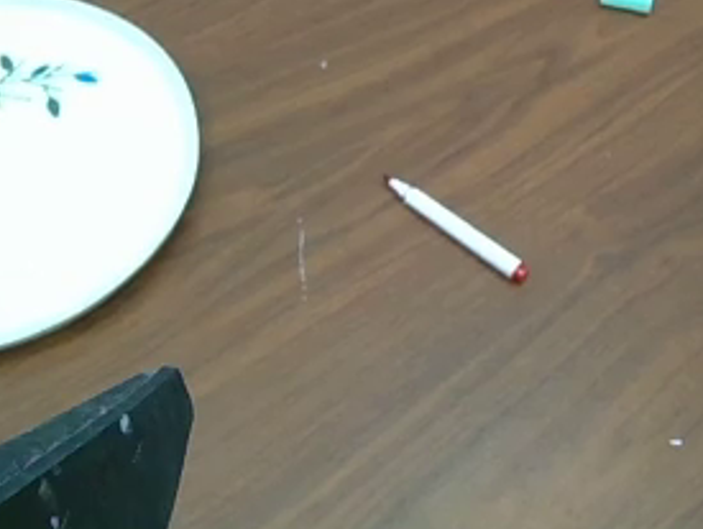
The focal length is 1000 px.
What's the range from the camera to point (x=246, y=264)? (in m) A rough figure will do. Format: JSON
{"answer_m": 0.48}
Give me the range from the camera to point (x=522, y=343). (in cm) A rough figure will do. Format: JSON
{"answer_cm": 46}
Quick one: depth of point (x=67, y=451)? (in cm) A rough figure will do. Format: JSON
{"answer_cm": 12}
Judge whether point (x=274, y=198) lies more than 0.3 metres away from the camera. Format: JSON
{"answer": true}
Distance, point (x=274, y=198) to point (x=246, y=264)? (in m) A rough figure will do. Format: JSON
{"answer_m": 0.04}
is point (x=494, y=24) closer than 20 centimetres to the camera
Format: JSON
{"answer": false}
